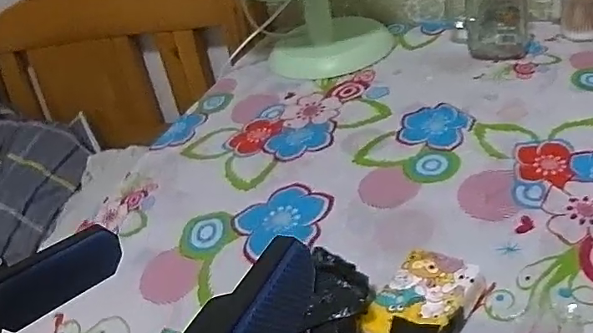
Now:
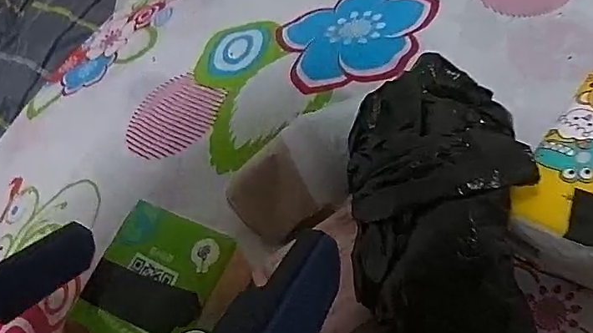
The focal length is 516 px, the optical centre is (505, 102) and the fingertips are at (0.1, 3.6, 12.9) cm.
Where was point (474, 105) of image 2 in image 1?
[342, 275]
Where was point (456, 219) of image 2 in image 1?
[330, 332]
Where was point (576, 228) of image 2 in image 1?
out of view
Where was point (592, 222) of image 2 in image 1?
[402, 332]
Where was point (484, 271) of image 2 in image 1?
out of view
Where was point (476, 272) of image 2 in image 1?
out of view
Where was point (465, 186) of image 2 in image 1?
[333, 316]
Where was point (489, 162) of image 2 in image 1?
[344, 305]
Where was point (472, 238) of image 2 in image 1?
out of view
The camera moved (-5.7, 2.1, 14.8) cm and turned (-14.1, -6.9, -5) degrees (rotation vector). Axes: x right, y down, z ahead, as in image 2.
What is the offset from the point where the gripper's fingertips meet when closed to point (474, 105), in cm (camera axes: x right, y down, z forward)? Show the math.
In image 1: (342, 275)
Lens distortion: too large to triangulate
Depth ≈ 16.4 cm
Right of the camera = (x − centre x) × depth / focal length = (474 − 505) × 16.4 / 516 = -1.0 cm
Down from the camera = (y − centre y) × depth / focal length = (105 − 102) × 16.4 / 516 = 0.1 cm
Offset = (right, down, depth) − fingertips = (-1.0, 0.1, 16.4) − (0.1, 3.6, 12.9) = (-1.1, -3.5, 3.5) cm
If I closed now, would that point be between the fingertips? no
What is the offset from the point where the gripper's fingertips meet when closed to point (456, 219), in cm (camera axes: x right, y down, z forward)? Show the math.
In image 1: (330, 332)
Lens distortion: too large to triangulate
Depth ≈ 12.7 cm
Right of the camera = (x − centre x) × depth / focal length = (456 − 505) × 12.7 / 516 = -1.2 cm
Down from the camera = (y − centre y) × depth / focal length = (219 − 102) × 12.7 / 516 = 2.9 cm
Offset = (right, down, depth) − fingertips = (-1.2, 2.9, 12.7) − (0.1, 3.6, 12.9) = (-1.3, -0.7, -0.2) cm
If I closed now, would that point be between the fingertips? yes
